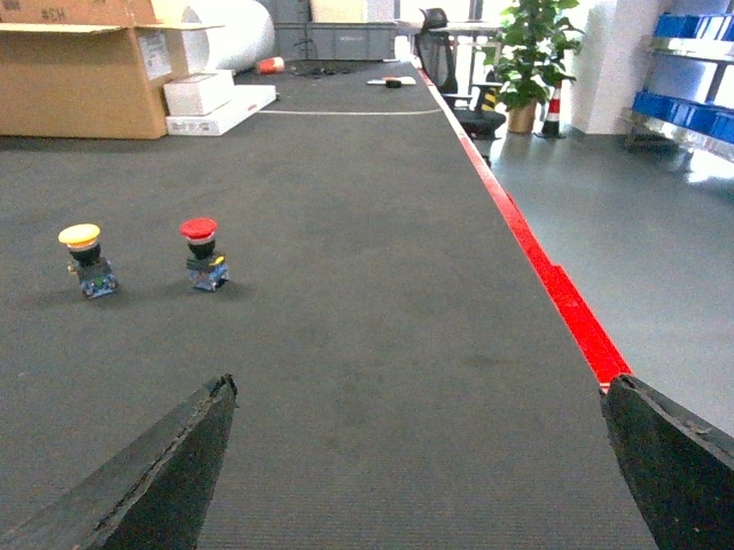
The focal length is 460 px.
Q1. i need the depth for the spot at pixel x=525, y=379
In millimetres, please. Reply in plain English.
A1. In camera coordinates, the spot at pixel x=525, y=379 has a depth of 418 mm.

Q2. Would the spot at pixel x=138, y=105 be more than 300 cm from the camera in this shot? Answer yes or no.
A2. No

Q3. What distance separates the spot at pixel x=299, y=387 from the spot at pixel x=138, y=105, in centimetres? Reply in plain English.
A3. The Euclidean distance from the spot at pixel x=299, y=387 to the spot at pixel x=138, y=105 measures 100.5 cm.

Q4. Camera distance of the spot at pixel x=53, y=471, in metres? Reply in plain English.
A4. The spot at pixel x=53, y=471 lies at roughly 0.332 m from the camera.

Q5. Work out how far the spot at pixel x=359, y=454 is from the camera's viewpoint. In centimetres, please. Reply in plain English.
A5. Seen from the camera, the spot at pixel x=359, y=454 lies at a depth of 34.8 cm.

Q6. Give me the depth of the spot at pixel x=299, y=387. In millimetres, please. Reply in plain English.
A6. The spot at pixel x=299, y=387 is at a depth of 405 mm.

